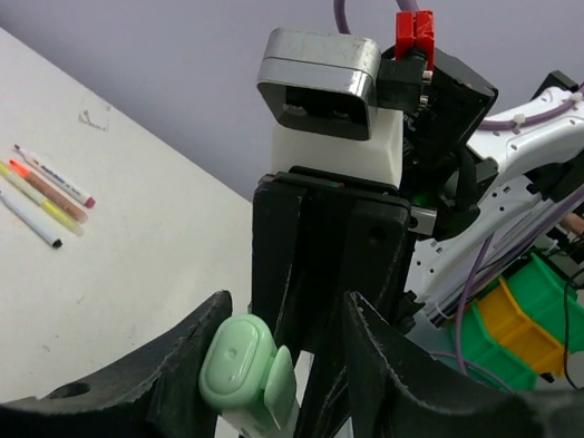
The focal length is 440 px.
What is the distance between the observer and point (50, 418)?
0.042 metres

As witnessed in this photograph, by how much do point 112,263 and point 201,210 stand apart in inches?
8.45

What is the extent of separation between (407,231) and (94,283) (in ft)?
1.270

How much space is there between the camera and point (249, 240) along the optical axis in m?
0.712

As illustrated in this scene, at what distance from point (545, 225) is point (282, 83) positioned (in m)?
0.766

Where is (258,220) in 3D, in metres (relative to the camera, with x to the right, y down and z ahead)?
(-0.014, 0.001, 0.186)

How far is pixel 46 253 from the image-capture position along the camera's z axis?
0.452 m

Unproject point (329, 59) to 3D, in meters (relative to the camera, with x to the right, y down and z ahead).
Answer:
(0.013, -0.055, 0.150)

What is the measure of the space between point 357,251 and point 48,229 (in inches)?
16.17

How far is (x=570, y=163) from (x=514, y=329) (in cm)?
42.8

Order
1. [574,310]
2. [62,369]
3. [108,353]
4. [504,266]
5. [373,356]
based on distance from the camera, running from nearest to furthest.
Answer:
[373,356] < [62,369] < [108,353] < [574,310] < [504,266]

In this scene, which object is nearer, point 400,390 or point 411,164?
point 400,390

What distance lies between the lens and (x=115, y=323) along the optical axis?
1.438ft

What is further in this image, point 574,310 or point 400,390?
point 574,310

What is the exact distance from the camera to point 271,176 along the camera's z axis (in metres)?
0.196

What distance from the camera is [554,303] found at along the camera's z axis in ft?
2.352

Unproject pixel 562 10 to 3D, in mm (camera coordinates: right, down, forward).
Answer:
(418, -323, 646)

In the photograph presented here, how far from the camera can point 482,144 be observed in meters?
0.346

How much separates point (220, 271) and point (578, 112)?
461 mm

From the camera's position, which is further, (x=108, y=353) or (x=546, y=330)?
(x=546, y=330)

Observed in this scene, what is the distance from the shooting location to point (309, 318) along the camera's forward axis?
8.03 inches

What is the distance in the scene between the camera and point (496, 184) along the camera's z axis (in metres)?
0.358

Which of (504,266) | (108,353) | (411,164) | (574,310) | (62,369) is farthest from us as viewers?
(504,266)
